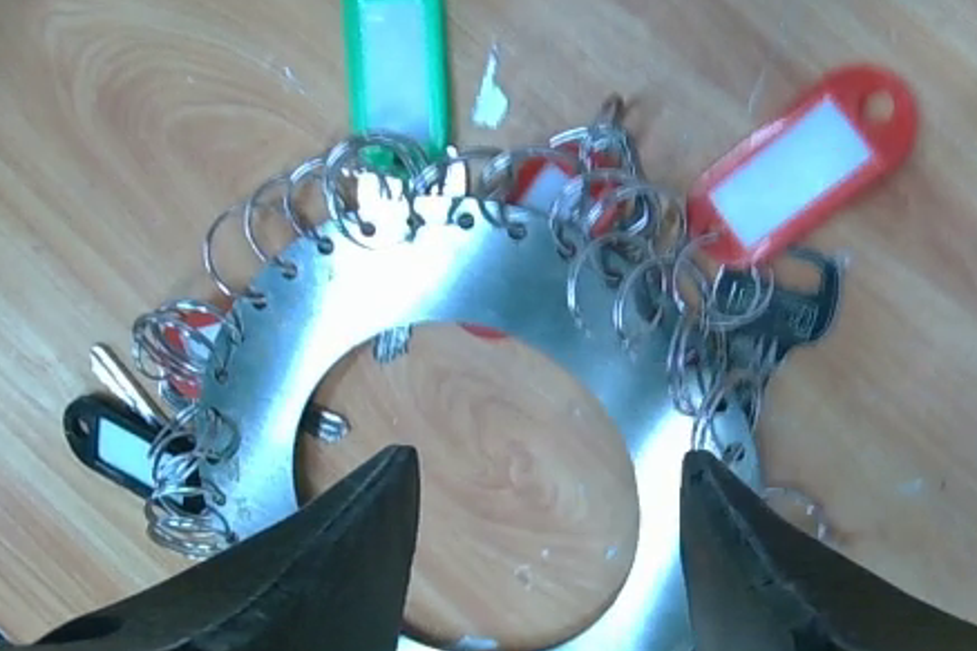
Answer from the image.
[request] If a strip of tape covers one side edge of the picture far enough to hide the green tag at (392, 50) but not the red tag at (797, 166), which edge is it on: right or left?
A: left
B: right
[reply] A: left
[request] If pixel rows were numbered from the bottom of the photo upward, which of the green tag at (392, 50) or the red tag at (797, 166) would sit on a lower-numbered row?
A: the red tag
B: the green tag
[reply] A: the red tag
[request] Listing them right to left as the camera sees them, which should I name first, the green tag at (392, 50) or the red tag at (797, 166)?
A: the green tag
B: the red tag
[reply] B: the red tag
